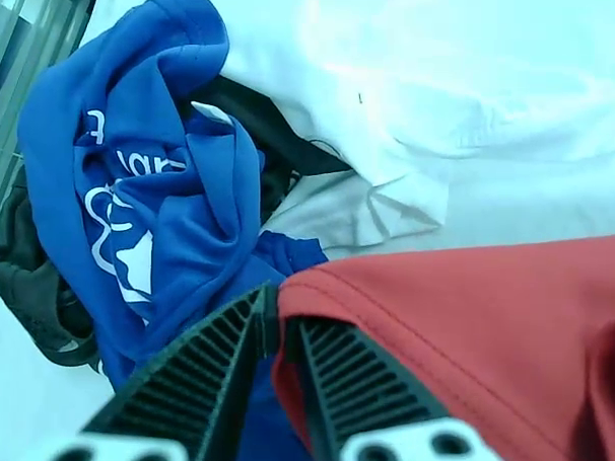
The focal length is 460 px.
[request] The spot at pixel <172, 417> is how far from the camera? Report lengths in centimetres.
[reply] approx. 8.3 cm
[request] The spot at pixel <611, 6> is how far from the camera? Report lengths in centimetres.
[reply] approx. 19.3 cm
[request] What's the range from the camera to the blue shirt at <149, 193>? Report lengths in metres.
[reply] approx. 0.178 m
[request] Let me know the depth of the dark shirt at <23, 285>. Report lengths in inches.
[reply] approx. 8.0 in
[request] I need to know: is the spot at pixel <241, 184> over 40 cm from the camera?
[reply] no
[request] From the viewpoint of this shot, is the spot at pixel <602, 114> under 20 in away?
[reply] yes
